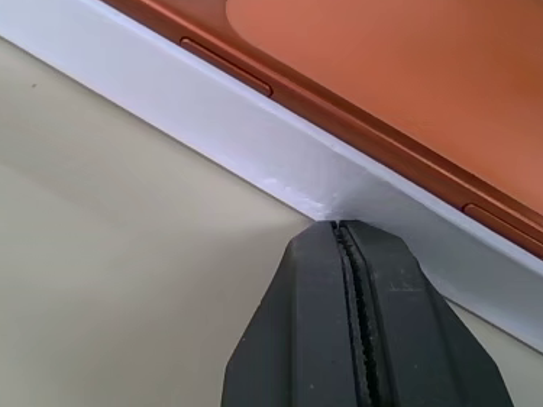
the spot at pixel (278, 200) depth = 0.11 m
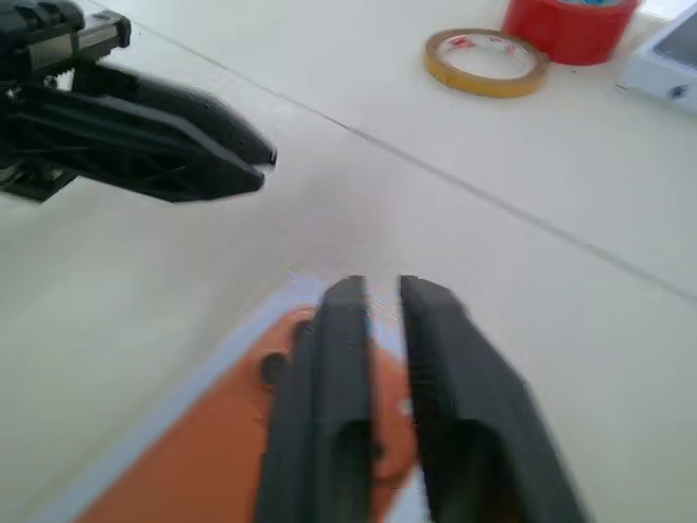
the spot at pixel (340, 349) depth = 0.07 m
